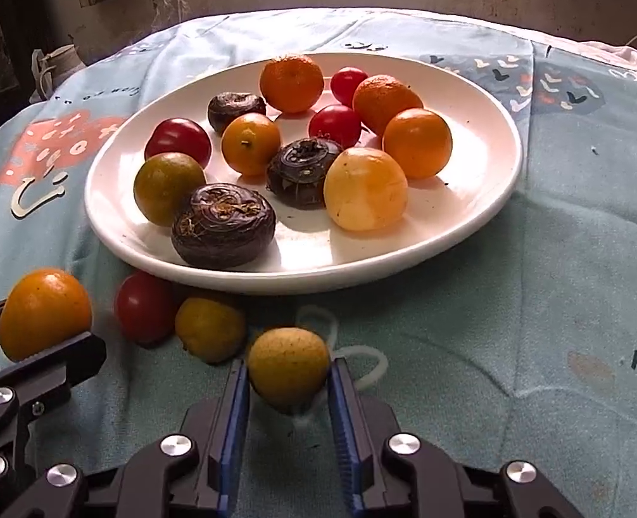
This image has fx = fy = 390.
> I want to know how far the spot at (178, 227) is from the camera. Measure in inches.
Around 6.2 in
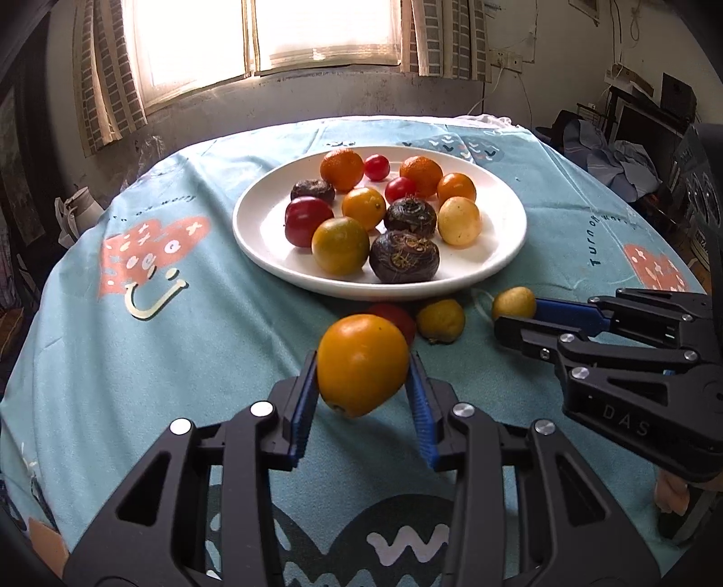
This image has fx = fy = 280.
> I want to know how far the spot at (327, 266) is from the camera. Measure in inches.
Around 6.9 in
